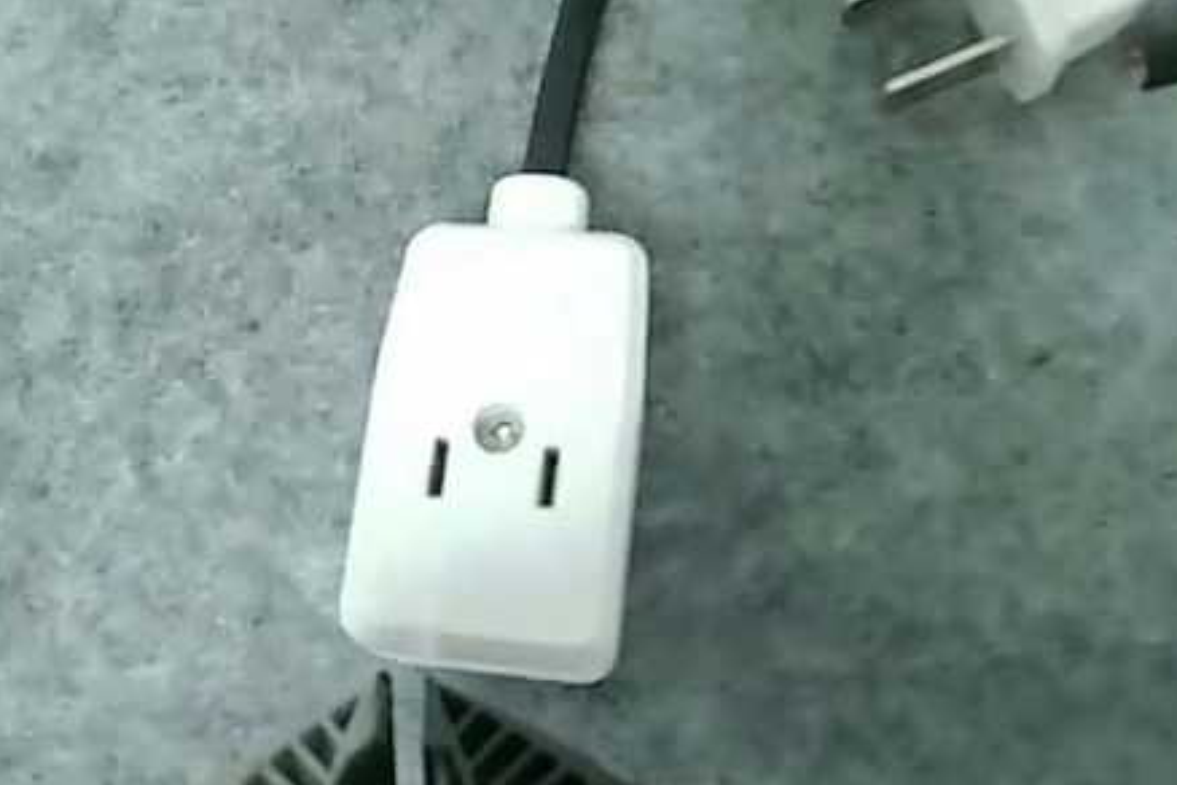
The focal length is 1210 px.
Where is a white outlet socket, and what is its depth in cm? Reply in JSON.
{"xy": [495, 490], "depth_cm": 12.8}
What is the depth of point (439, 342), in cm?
13.3
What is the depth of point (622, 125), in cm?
15.3
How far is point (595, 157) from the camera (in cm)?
15.3
